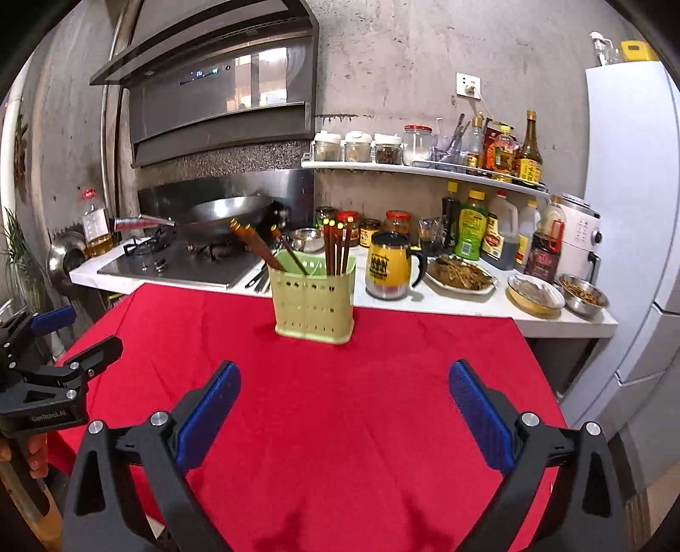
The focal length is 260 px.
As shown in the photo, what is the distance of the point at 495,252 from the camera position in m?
0.768

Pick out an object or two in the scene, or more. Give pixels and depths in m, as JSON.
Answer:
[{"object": "yellow mug", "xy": [389, 267], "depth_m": 0.541}, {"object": "holder", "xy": [313, 297], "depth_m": 0.417}]

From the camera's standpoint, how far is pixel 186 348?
0.412m

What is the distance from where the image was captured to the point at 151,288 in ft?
1.947

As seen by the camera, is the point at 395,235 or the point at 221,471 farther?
the point at 395,235

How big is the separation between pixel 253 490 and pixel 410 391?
25.6 cm

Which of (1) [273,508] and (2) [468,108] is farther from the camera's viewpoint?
(2) [468,108]

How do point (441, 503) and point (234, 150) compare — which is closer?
point (441, 503)

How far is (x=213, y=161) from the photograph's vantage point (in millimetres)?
852

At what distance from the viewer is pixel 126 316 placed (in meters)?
0.474

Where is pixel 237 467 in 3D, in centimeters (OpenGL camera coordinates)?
(-12.6, -21.1, -24.1)

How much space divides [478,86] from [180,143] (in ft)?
3.715

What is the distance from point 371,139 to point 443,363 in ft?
2.125

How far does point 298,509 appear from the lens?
0.668 ft

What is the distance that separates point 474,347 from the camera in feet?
1.440

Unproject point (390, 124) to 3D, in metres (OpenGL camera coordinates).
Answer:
(0.155, 0.542, -0.722)

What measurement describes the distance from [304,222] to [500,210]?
27.33 inches

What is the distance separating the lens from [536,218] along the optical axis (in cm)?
68.0
